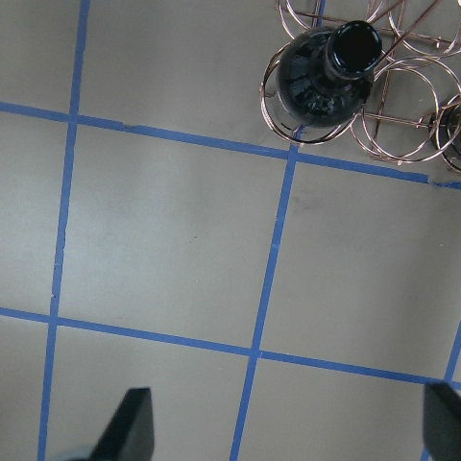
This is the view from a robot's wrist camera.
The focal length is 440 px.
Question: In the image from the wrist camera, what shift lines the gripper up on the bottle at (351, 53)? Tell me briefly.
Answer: About 1.5 inches to the right and 5.7 inches up.

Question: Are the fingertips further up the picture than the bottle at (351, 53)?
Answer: No.

